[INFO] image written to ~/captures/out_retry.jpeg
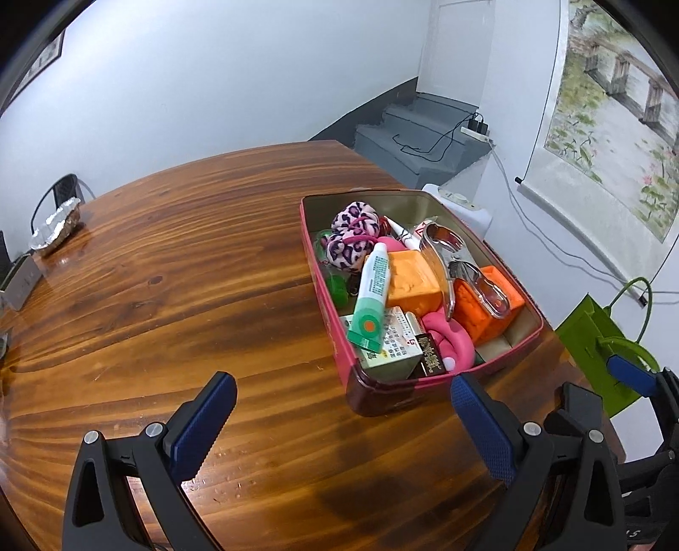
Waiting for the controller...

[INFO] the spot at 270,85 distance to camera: 123.4 cm
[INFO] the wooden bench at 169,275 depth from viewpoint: 27.2 cm
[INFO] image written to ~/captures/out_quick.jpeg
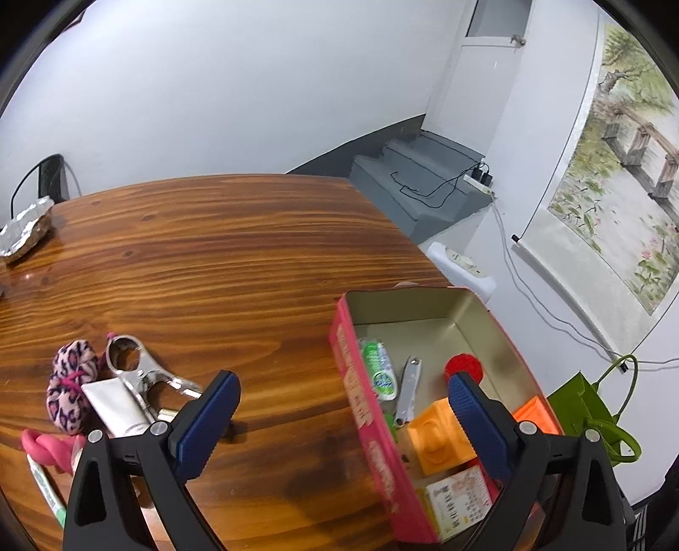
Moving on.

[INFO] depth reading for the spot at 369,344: 23.8 cm
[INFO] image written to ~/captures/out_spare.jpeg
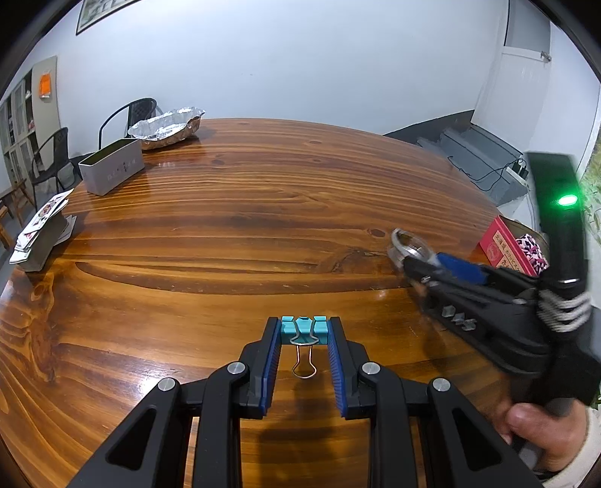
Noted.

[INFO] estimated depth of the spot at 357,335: 16.5 cm
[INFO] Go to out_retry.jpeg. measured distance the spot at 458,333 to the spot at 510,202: 122.2 cm
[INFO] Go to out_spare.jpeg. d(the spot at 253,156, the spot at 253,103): 150.7 cm
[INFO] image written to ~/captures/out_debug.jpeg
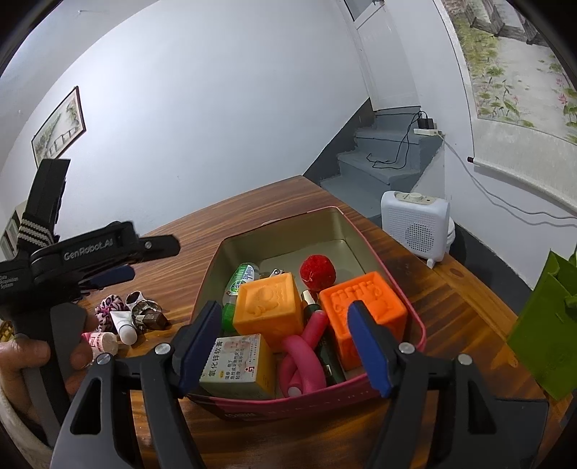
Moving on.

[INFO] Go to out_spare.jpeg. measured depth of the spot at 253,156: 38.5 cm
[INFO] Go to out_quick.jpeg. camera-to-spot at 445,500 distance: 12.4 cm
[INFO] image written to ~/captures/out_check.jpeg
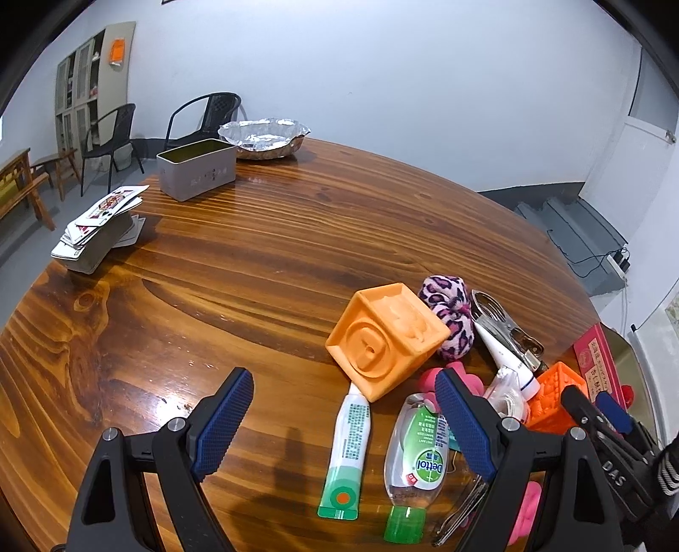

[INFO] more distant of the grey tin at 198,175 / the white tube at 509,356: the grey tin
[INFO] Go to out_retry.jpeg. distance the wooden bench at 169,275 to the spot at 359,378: 26.7 cm
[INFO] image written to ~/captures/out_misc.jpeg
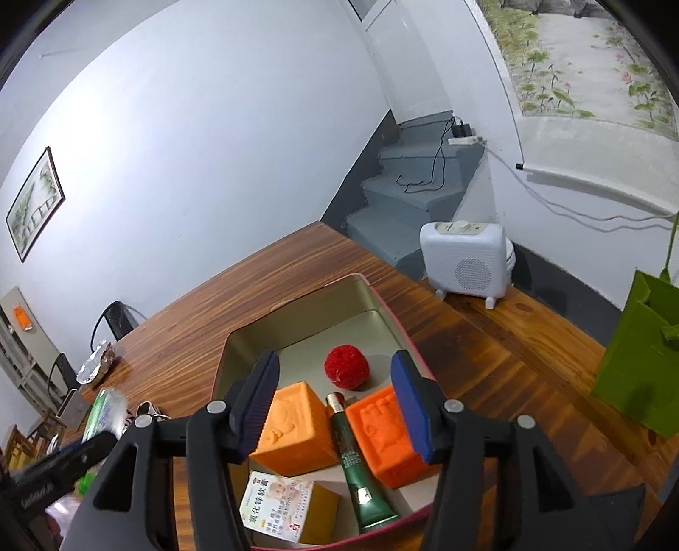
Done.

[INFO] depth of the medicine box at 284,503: 11.6 cm
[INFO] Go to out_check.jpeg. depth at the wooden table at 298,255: 26.2 cm
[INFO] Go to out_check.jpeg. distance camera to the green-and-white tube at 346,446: 14.1 cm
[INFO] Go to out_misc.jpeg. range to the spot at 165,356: 44.7 cm
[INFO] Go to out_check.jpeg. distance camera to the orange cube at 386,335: 14.7 cm
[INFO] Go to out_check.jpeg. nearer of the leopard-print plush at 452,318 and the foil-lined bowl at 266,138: the leopard-print plush
